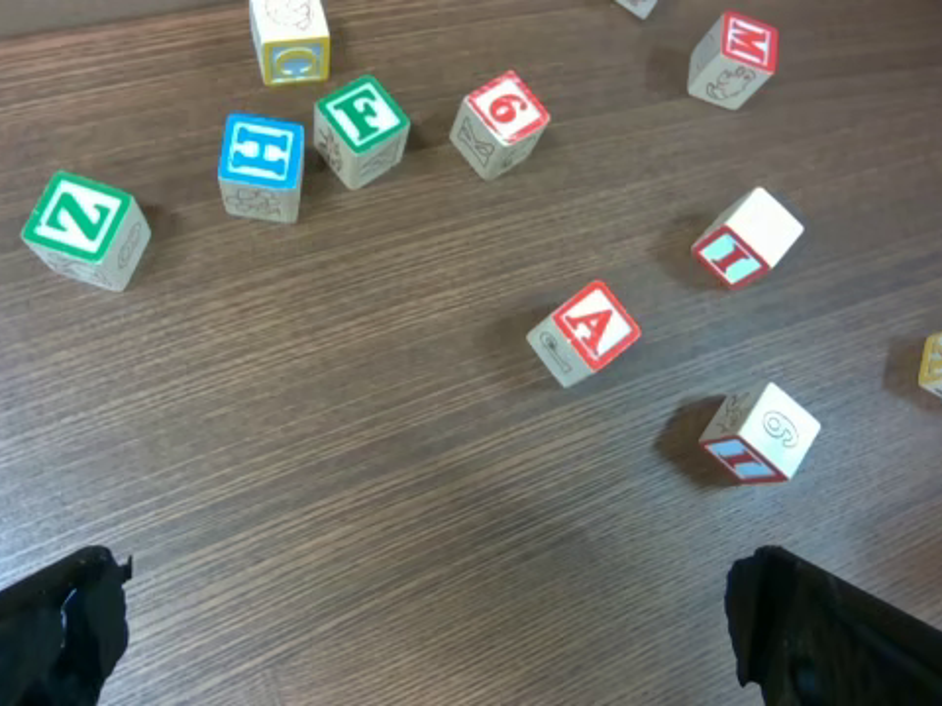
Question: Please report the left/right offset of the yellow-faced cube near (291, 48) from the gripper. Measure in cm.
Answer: 6.3 cm left, more or less.

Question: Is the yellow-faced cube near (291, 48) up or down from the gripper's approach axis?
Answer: You'd move up.

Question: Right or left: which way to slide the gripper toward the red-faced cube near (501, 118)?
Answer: I'd say right.

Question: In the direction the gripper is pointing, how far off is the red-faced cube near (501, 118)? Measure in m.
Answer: It's 0.218 m.

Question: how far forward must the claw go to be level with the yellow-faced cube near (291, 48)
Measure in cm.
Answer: The yellow-faced cube near (291, 48) is 22.7 cm ahead.

